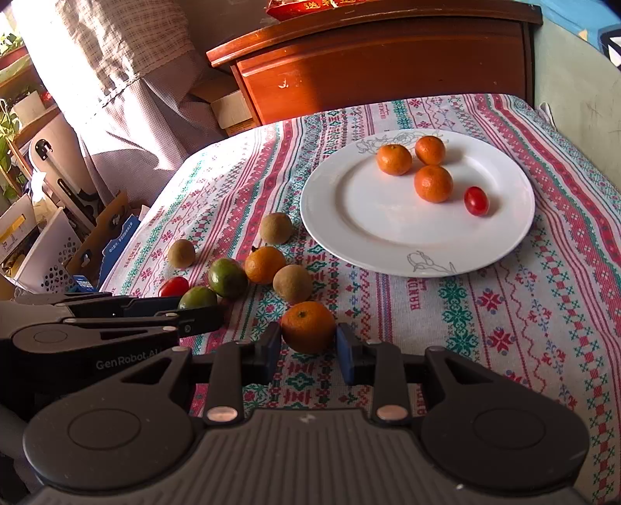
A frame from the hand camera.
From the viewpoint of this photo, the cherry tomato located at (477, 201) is 18.5 cm away.
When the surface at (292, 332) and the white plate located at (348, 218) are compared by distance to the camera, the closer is the surface at (292, 332).
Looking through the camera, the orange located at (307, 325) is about 14.0 cm away.
